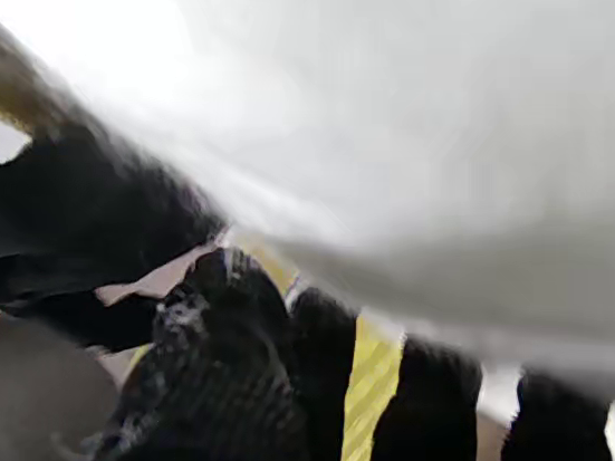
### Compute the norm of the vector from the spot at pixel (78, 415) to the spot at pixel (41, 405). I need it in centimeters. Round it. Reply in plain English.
About 7 centimeters.

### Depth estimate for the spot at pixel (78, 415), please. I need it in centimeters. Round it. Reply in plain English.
Maybe 82 centimeters.

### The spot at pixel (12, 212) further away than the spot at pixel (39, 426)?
No

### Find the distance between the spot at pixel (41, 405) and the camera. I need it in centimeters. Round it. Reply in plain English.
It's roughly 85 centimeters from the lens.

